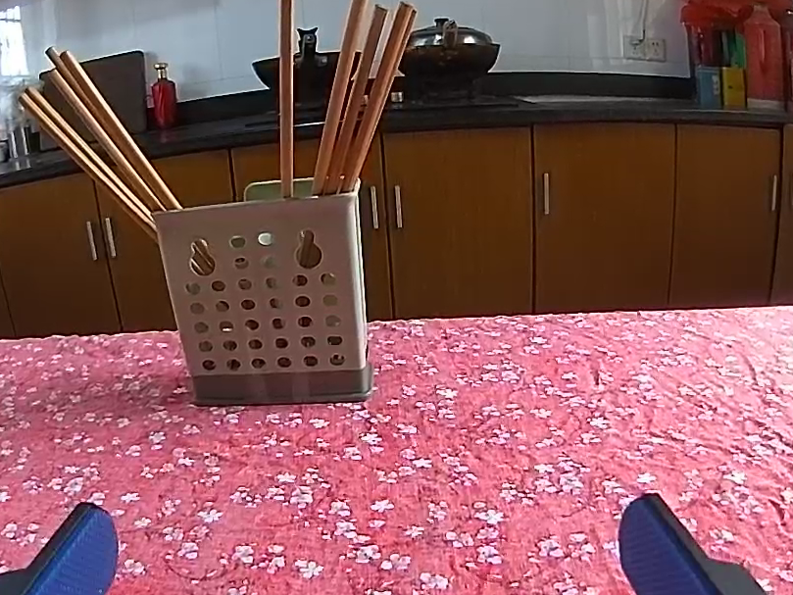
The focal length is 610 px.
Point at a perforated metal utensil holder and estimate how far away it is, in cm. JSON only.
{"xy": [264, 280], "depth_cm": 38.7}
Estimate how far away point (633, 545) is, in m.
0.102
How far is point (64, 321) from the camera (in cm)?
161.1
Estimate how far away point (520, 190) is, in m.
1.494
